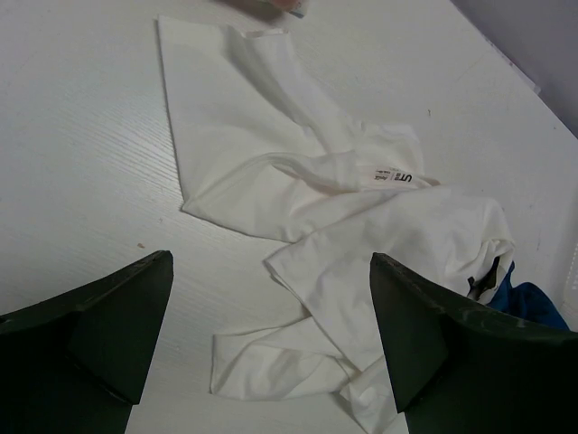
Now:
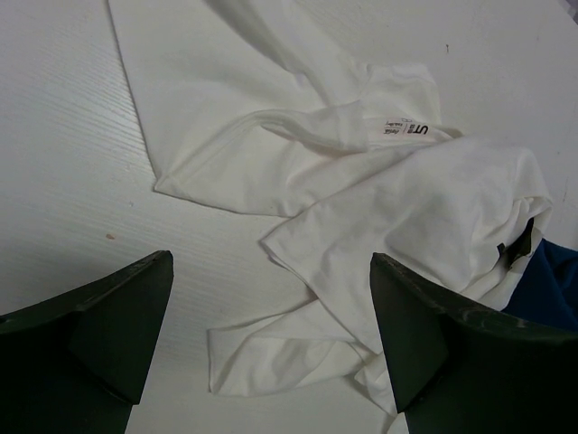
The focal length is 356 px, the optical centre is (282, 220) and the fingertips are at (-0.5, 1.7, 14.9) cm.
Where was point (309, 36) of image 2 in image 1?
[315, 97]
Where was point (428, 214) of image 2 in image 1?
[408, 246]
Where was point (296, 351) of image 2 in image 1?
[290, 361]
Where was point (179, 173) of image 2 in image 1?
[203, 198]
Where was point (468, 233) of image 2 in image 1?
[441, 265]
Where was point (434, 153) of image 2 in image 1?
[415, 196]
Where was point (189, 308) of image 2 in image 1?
[198, 314]
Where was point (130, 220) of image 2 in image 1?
[158, 233]
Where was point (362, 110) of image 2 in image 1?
[356, 158]
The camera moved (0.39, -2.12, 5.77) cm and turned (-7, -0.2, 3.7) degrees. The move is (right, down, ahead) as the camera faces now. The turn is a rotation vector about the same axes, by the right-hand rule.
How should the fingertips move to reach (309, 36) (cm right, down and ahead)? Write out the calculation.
Match in image 1: (315, 97)
Lens distortion: small
Corrected for the turn = (315, 97) rotated by (7, 0.2, -3.7) degrees = (308, 44)
Disparity in y = 44 - 36 = 8 px, too small to triangulate
Depth by eye: about 32.3 cm
Right of the camera = (x - centre x) * depth / focal length = (309 - 282) * 32.3 / 356 = 2.4 cm
Down from the camera = (y - centre y) * depth / focal length = (36 - 220) * 32.3 / 356 = -16.7 cm
Offset = (right, down, depth) - fingertips = (2.4, -16.7, 32.3) - (-0.5, 1.7, 14.9) = (2.9, -18.4, 17.4) cm
Between the fingers? no
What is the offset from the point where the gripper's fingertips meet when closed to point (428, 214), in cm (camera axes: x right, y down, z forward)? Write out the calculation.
Match in image 1: (408, 246)
Lens distortion: small
Corrected for the turn = (408, 246) rotated by (7, 0.2, -3.7) degrees = (409, 194)
Disparity in y = 194 - 214 = -20 px
Pixels from centre = 194 - 220 = -26 px
Depth = (focal length * move down - pixels from centre * move ahead) / disparity = (356 * (-2.12) - (-26) * 5.77) / (-20) = (-754.72 - (-150.02)) / (-20) = -604.7 / (-20) = 30.2 cm
Right of the camera = (x - centre x) * depth / focal length = (428 - 282) * 30.2 / 356 = 12.4 cm
Down from the camera = (y - centre y) * depth / focal length = (214 - 220) * 30.2 / 356 = -0.5 cm
Offset = (right, down, depth) - fingertips = (12.4, -0.5, 30.2) - (-0.5, 1.7, 14.9) = (12.9, -2.2, 15.3) cm
Between the fingers? no
